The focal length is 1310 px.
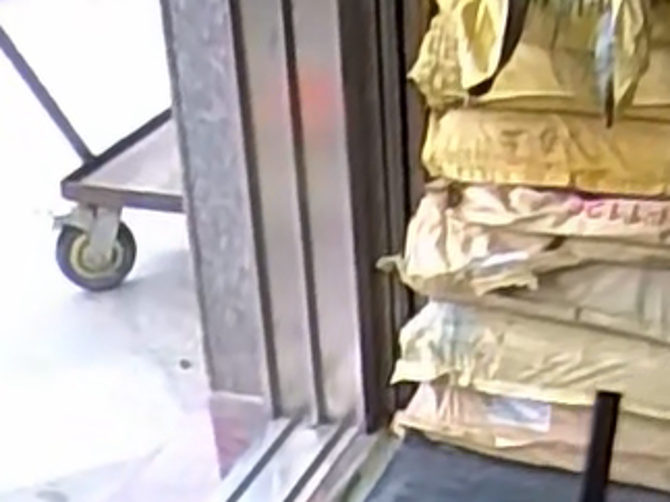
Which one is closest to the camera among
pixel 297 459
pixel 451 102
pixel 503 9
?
pixel 503 9

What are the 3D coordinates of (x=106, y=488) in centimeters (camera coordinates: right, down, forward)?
(-33.0, 34.5, 191.8)

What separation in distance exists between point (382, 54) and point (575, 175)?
300 millimetres

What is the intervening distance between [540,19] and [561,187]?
229 millimetres

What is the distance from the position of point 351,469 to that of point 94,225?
3.280 feet

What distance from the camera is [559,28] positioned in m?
1.47

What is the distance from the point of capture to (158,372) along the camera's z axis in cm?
225.5

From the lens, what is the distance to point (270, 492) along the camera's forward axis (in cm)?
172.5

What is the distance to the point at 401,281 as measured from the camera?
169.5 centimetres

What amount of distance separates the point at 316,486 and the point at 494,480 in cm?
24.4

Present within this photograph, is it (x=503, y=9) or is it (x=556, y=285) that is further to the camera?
(x=556, y=285)

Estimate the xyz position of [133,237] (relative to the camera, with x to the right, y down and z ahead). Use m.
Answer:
(-0.386, -0.025, 2.572)

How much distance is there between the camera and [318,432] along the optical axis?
185.2cm

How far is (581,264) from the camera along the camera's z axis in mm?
1568

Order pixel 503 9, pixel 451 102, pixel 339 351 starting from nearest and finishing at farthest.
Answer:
pixel 503 9 → pixel 451 102 → pixel 339 351

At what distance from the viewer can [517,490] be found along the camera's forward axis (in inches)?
67.96

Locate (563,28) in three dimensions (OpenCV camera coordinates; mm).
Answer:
(257, -251, 1471)

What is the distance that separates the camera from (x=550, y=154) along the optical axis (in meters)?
1.60

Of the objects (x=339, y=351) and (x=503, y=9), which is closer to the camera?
(x=503, y=9)

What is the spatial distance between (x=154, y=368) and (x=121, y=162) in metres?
0.58

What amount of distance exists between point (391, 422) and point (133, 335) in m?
0.74

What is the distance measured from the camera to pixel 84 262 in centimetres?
263.5

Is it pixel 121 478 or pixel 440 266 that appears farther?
pixel 121 478
